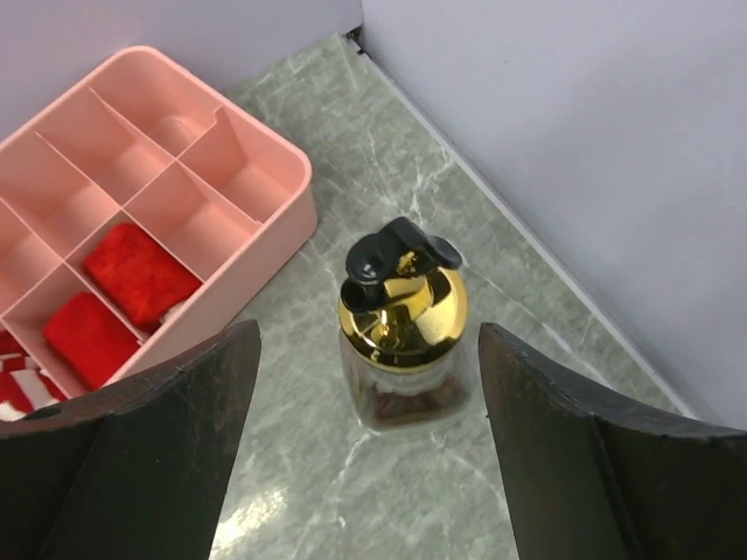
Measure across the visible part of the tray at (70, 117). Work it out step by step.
Real size ≈ 24.3 cm
Edge pixels: (13, 336), (237, 108)
Apparent size = √((237 - 13)² + (336 - 108)²) = 320 px
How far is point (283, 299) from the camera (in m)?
0.404
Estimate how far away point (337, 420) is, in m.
0.364
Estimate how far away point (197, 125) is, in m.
0.462
